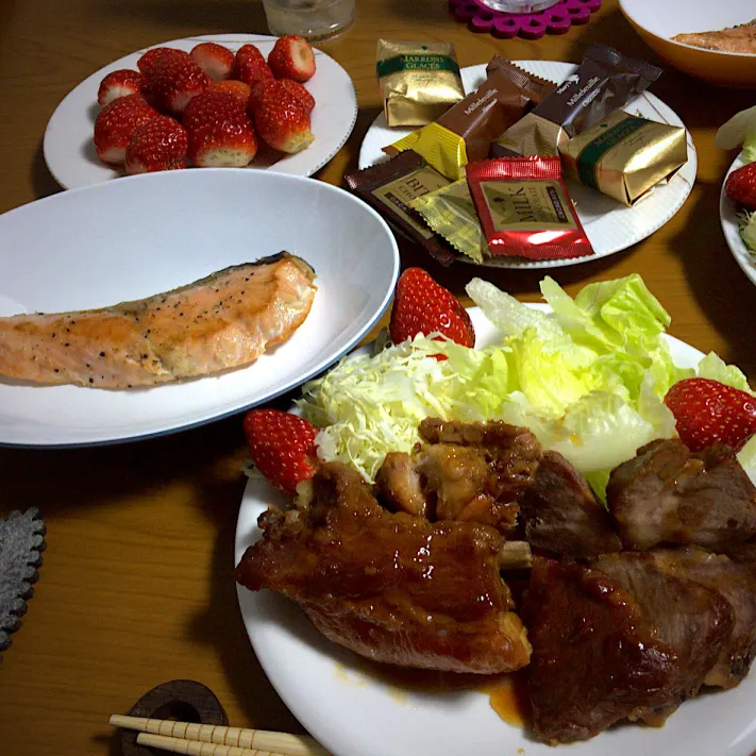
Between the white plate of strawberries at pixel column 204, row 111 and the grilled salmon fillet at pixel column 156, row 332, the distance is 7.2 in.
The white plate of strawberries at pixel column 204, row 111 is at a depth of 23.7 in.
The estimated length of the white plate of strawberries at pixel column 204, row 111 is 7.9 in.
